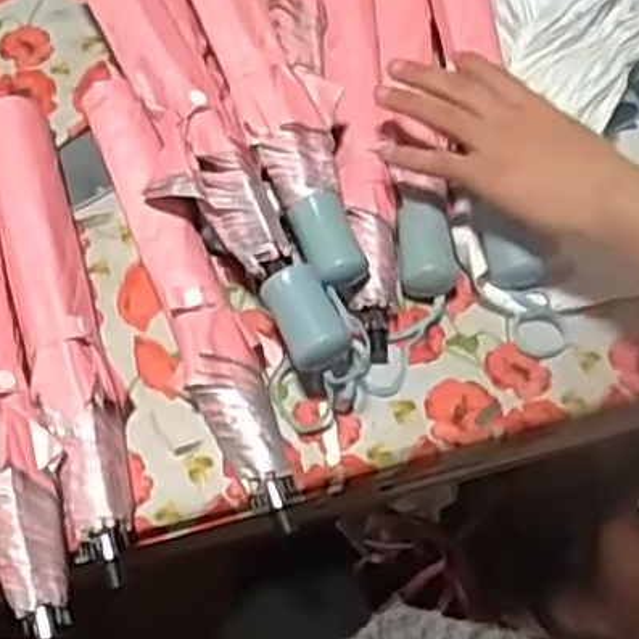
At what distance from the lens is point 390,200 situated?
62.7 centimetres

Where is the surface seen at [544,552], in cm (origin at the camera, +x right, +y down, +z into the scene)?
(30.7, 31.8, 126.9)

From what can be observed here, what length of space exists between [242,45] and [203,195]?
0.426ft

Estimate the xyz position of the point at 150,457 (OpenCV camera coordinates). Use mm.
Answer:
(-104, 85, 565)

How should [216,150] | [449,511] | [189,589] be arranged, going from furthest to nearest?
[449,511] > [189,589] > [216,150]

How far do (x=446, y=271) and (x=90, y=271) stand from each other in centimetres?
24.1

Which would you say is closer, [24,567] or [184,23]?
[24,567]

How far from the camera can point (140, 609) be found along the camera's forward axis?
1125mm

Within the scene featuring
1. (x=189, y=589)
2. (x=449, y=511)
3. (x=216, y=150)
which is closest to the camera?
(x=216, y=150)

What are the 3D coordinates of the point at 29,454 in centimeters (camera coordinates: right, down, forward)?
(-16.5, 7.7, 51.8)

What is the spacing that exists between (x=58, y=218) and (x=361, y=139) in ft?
0.715

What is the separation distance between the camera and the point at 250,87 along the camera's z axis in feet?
2.045

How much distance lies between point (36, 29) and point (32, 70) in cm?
4.3

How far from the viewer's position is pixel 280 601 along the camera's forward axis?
2.298ft

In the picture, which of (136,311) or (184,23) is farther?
(184,23)

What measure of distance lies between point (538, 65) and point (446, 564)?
778mm

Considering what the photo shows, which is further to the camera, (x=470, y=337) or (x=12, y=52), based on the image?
(x=12, y=52)

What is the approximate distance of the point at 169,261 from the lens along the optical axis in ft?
1.950

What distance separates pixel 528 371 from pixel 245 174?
228 mm

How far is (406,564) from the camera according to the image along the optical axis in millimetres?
1261

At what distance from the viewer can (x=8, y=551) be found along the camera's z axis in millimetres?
501

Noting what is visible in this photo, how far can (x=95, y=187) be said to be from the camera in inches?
25.70

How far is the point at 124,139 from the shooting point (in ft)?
2.050
